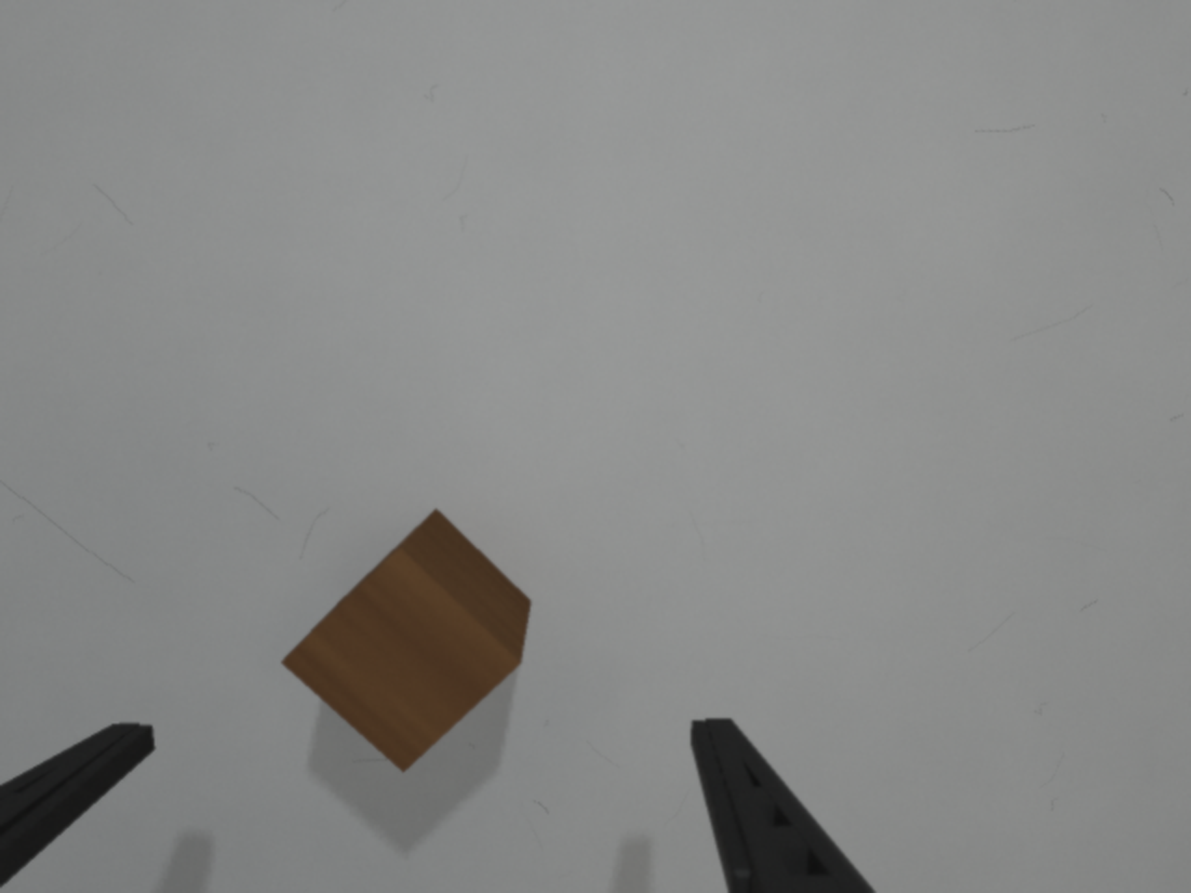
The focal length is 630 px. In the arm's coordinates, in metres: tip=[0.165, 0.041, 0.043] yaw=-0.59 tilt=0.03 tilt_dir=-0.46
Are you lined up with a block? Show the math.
Block: at (415, 642)
Going straight down, the gripper lands at: (431, 714)
Gap right in the image ≈ -0.002 m
Gap up in the image ≈ 0.013 m
Image right, in the arm's axes = (cos(yaw), sin(yaw)) = (cos(-0.59), sin(-0.59)) = (0.831, -0.556)
Image up, in the arm's axes = (-sin(yaw), cos(yaw)) = (0.556, 0.831)
Move = gap right · image right + gap up · image up = -0.002 · (0.831, -0.556) + 0.013 · (0.556, 0.831) = (0.006, 0.012) m
Goal = tip + move = (0.165, 0.041) + (0.006, 0.012) = (0.171, 0.053) m
Distance to move = √(0.006² + 0.012²) = 0.013 m
Lined up (within 0.02 m)? 0.013 < 0.02, so yes
